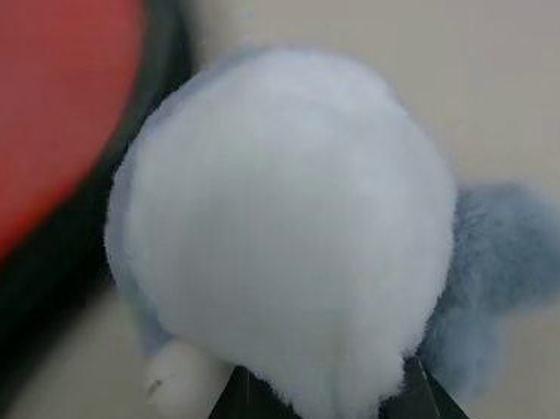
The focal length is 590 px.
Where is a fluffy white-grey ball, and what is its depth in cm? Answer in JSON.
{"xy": [292, 245], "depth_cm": 6.7}
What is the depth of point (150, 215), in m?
0.075
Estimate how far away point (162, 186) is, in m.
0.074
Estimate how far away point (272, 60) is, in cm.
7.7
